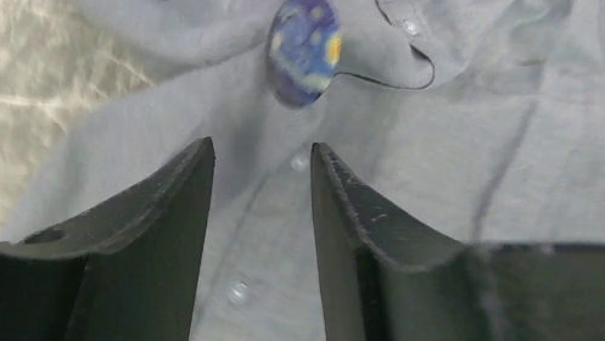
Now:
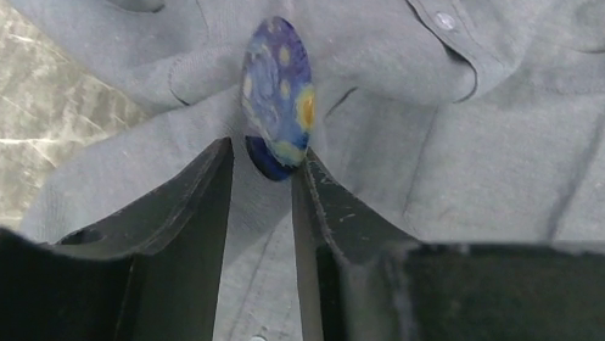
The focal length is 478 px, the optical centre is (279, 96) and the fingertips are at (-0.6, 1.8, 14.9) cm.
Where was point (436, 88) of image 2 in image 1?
[401, 77]
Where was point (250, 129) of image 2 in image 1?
[276, 73]
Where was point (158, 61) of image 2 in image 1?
[185, 30]
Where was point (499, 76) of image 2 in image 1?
[452, 72]
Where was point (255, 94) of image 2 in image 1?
[284, 45]
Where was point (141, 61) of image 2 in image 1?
[170, 28]
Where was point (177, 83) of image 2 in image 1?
[204, 46]
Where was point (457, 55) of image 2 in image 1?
[419, 53]
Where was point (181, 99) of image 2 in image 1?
[207, 59]
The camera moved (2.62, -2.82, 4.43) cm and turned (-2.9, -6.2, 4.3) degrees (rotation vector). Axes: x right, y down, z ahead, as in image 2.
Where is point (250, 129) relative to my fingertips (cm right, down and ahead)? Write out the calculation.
Same point in image 1: (276, 73)
Lens distortion: small
Without the rotation = (276, 73) rotated by (2.9, 6.2, -4.3) degrees = (325, 47)
Parallax in y = 47 − 129 = -82 px
Pixels from centre = 47 − 96 = -49 px
Depth = (focal length × move down − pixels from centre × move ahead) / parallax = (478 × (-2.82) − (-49) × 4.43) / (-82) = (-1347.96 − (-217.07)) / (-82) = -1130.89 / (-82) = 13.8 cm
Right of the camera = (x − centre x) × depth / focal length = (250 − 279) × 13.8 / 478 = -0.8 cm
Down from the camera = (y − centre y) × depth / focal length = (129 − 96) × 13.8 / 478 = 1.0 cm
Offset = (right, down, depth) − fingertips = (-0.8, 1.0, 13.8) − (-0.6, 1.8, 14.9) = (-0.2, -0.8, -1.1) cm
Between the fingers? maybe
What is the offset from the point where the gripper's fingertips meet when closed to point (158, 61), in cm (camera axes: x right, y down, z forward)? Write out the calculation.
Same point in image 1: (185, 30)
Lens distortion: small
Without the rotation = (185, 30) rotated by (2.9, 6.2, -4.3) degrees = (232, 12)
Parallax in x = 232 − 158 = 74 px
Pixels from centre = 232 − 279 = -47 px
Depth = (focal length × move right − pixels from centre × move ahead) / parallax = (478 × 2.62 − (-47) × 4.43) / 74 = (1252.36 − (-208.21)) / 74 = 1460.57 / 74 = 19.7 cm
Right of the camera = (x − centre x) × depth / focal length = (158 − 279) × 19.7 / 478 = -5.0 cm
Down from the camera = (y − centre y) × depth / focal length = (61 − 96) × 19.7 / 478 = -1.4 cm
Offset = (right, down, depth) − fingertips = (-5.0, -1.4, 19.7) − (-0.6, 1.8, 14.9) = (-4.4, -3.2, 4.8) cm
Between the fingers? no
